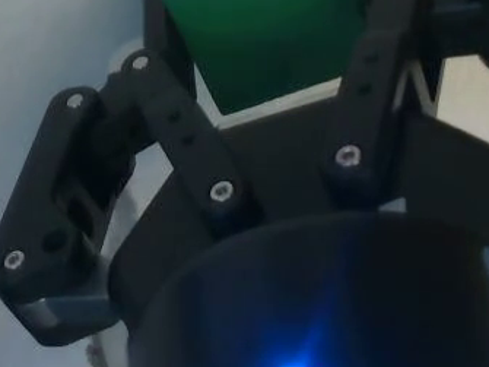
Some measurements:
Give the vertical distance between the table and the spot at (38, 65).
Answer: 0.0 centimeters
